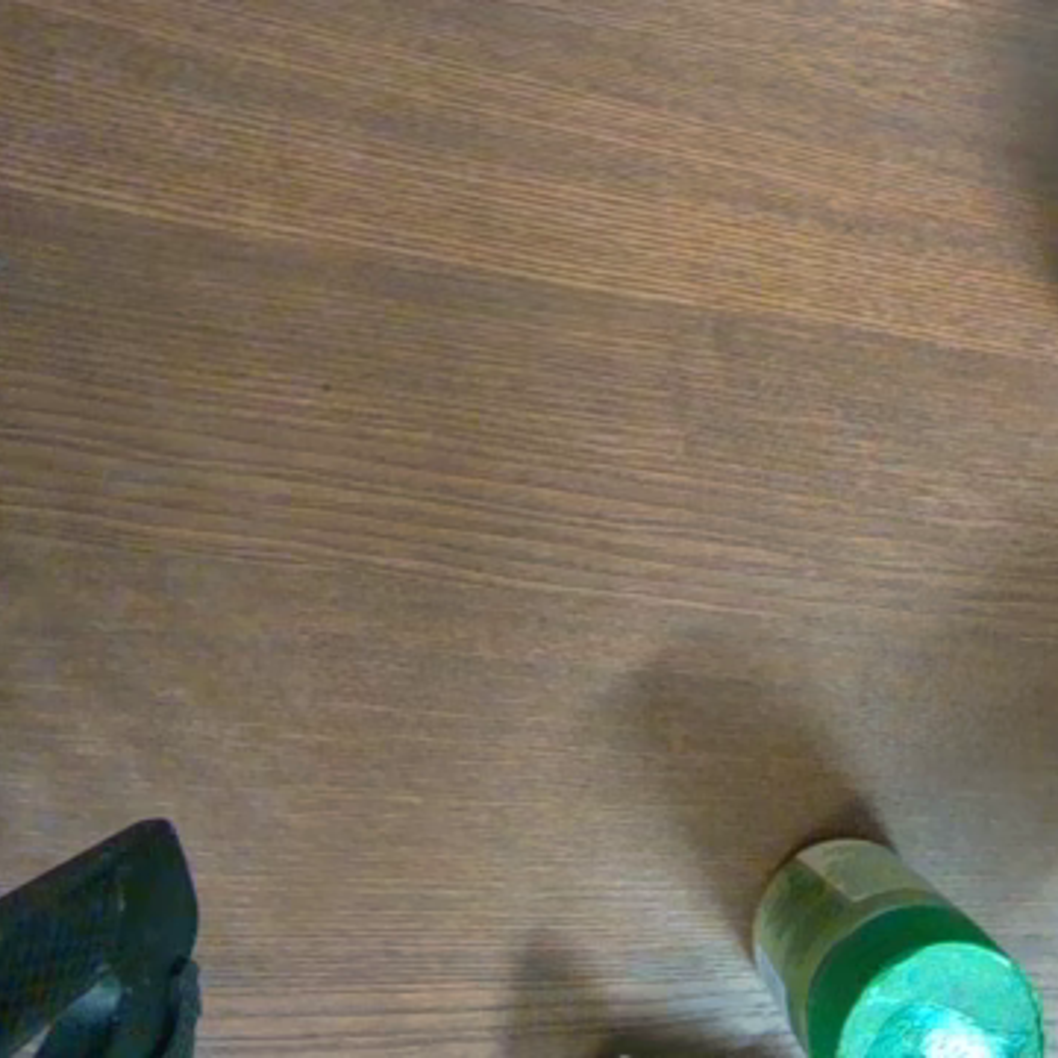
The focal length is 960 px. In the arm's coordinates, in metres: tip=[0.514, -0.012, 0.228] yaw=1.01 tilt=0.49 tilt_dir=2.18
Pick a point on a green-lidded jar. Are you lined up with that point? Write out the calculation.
Green-lidded jar: pixel (897, 985)
Where the gripper would land: (527, 619)
Offset right in the image ≈ 0.101 m
Offset up in the image ≈ -0.097 m
Image right, in the arm's axes = (cos(yaw), sin(yaw)) = (cos(1.01), sin(1.01)) = (0.532, 0.847)
Image up, in the arm's axes = (-sin(yaw), cos(yaw)) = (-0.847, 0.532)
Move = offset right × image right + offset up × image up = 0.101 × (0.532, 0.847) + (-0.097) × (-0.847, 0.532) = (0.136, 0.034) m
New position = tip + move = (0.514, -0.012) + (0.136, 0.034) = (0.650, 0.022) m
Distance to move = √(0.136² + 0.034²) = 0.140 m
Lined up (within 0.02 m)? 0.140 ≥ 0.02, so no
